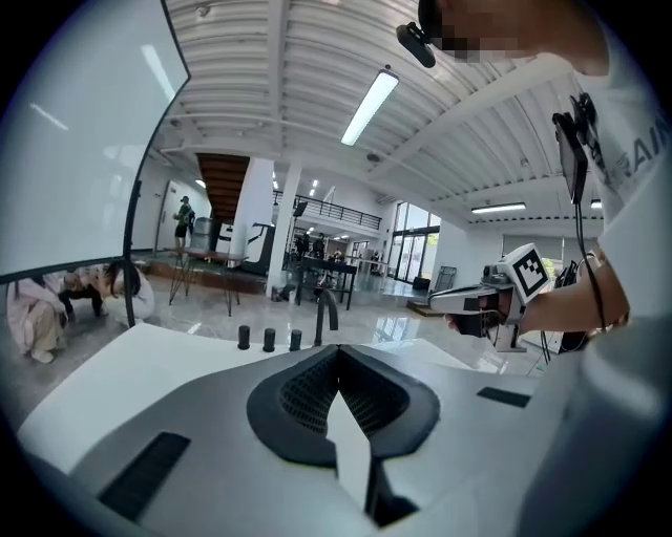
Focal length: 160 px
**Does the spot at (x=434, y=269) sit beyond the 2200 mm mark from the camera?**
yep

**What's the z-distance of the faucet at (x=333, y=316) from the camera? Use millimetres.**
436

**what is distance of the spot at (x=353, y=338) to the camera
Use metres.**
1.953

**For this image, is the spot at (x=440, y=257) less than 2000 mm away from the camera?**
nope

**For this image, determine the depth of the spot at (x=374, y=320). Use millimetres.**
2707

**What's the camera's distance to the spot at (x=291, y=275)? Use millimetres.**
3119

